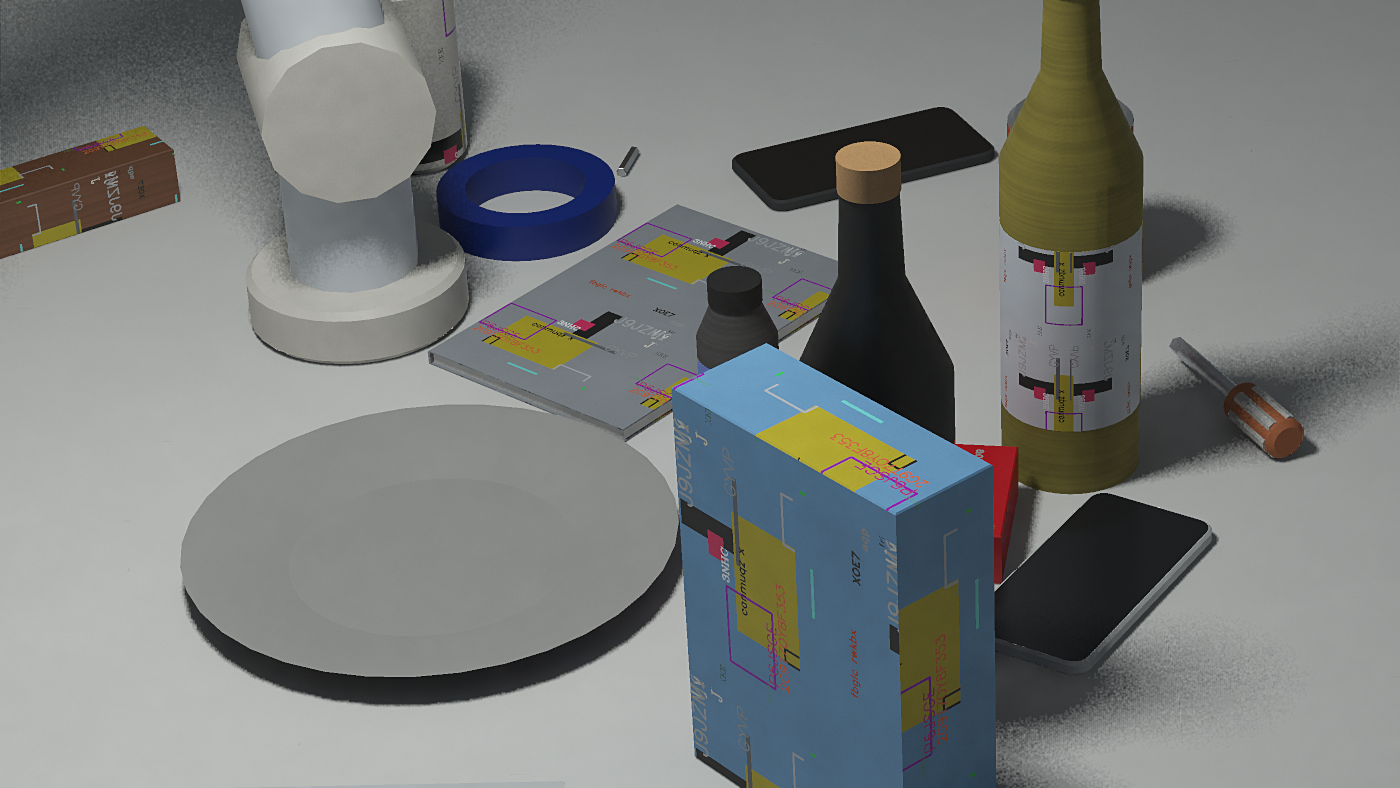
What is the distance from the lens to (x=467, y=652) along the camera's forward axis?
6.026ft

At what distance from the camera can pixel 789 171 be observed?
2.289m

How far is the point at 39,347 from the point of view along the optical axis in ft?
7.083

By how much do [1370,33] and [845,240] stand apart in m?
0.876

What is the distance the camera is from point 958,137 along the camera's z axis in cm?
231.8

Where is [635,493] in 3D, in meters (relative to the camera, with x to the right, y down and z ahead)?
(-0.035, 0.054, 1.957)

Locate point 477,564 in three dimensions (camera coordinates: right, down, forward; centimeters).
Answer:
(-11.9, 9.1, 192.3)

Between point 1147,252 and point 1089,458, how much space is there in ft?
0.907

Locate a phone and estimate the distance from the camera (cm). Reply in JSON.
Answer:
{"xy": [1093, 581], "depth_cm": 187.2}

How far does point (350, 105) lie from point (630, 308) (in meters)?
0.217

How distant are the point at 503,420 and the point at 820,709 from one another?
41.9 centimetres

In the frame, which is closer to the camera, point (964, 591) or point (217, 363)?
point (964, 591)

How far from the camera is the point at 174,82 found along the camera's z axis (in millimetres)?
2468

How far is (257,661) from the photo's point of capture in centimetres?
186.3

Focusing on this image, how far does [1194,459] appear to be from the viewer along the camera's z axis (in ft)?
6.512

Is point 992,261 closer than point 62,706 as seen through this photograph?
No

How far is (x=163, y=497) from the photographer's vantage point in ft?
6.579
